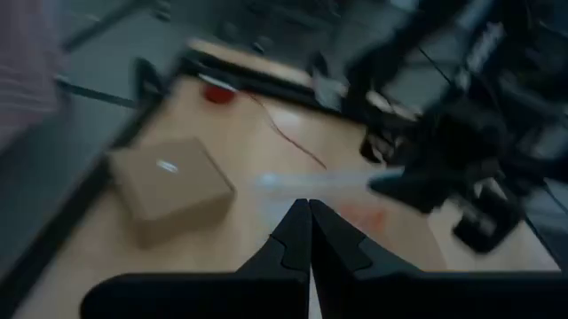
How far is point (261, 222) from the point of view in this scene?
0.369 meters

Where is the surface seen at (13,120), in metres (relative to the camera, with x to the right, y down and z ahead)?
(-0.925, -0.140, 0.968)

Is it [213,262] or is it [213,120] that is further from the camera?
[213,120]

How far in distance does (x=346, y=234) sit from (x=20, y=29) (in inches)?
47.64

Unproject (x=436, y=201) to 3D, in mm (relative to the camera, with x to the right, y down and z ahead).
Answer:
(155, 41, 295)

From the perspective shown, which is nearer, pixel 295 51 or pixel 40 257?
pixel 40 257

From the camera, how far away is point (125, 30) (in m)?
2.115

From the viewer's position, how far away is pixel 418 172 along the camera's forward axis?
0.291 metres

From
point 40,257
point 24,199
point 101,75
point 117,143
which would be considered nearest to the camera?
point 40,257

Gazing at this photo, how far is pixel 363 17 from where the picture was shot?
12.962ft

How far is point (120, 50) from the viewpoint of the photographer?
1.902 metres

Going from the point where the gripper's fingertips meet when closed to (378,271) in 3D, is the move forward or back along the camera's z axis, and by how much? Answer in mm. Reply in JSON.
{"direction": "back", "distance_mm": 53}

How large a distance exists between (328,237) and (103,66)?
2074 mm

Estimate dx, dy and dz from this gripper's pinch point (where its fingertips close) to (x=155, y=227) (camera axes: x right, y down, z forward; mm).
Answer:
(-140, 46, 177)

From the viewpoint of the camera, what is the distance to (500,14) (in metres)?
0.328

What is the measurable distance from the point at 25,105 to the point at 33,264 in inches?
40.73

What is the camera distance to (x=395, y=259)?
0.207ft

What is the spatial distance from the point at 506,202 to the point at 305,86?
0.478 meters

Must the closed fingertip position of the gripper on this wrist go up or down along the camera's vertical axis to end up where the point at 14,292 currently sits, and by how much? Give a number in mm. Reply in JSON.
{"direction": "down", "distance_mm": 88}

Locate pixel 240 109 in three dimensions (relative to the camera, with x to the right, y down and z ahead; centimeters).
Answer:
(-8.4, -9.9, 54.2)

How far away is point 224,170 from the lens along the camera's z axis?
0.417 meters

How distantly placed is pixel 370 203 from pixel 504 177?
46.7 centimetres

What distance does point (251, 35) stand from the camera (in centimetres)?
271.6

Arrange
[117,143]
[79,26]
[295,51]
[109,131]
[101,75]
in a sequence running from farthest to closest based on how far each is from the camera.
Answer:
[295,51] > [79,26] > [101,75] > [109,131] > [117,143]

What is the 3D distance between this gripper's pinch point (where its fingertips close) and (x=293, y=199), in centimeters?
30.9

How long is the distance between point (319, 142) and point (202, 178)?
0.896 feet

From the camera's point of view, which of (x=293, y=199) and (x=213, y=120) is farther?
(x=213, y=120)
